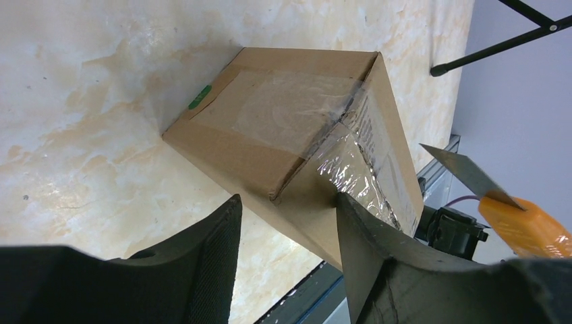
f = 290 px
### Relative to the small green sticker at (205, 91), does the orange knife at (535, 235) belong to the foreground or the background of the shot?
the foreground

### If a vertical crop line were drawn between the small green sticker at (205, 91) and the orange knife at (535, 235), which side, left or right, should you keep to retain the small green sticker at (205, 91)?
left

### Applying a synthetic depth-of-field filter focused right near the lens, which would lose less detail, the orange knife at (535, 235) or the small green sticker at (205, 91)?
the orange knife

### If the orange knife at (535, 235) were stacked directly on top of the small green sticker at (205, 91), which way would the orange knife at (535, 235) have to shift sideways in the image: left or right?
left

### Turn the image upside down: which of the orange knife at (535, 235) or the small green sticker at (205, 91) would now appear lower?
the small green sticker

